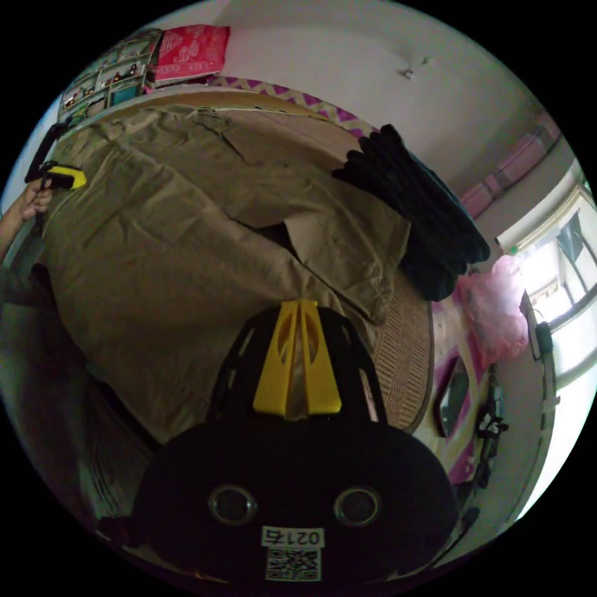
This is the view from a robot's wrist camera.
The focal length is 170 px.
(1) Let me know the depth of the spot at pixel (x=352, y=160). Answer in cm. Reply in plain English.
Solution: About 33.4 centimeters from the camera.
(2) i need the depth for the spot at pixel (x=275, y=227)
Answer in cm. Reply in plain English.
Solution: Approximately 24.1 centimeters.
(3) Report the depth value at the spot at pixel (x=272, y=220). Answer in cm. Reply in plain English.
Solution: That's 24.7 centimeters.
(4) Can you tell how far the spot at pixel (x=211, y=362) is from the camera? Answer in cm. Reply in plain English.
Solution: 14.1 centimeters, roughly.
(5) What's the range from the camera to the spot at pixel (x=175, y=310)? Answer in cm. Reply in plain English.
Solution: 14.4 centimeters.
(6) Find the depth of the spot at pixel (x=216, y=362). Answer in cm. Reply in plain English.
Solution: Approximately 14.2 centimeters.
